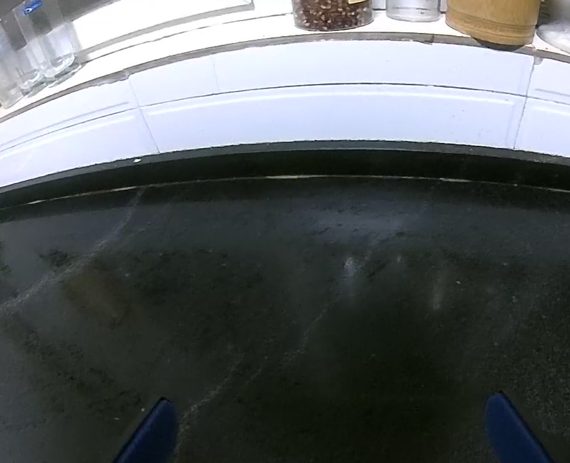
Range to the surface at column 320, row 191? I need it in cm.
43.9 cm.
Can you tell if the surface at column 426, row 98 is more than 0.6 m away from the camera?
No.
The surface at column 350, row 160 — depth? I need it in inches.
17.0 in.
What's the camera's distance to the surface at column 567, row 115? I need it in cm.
32.6 cm.
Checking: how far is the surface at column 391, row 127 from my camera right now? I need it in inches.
16.0 in.
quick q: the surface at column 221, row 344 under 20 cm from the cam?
No.
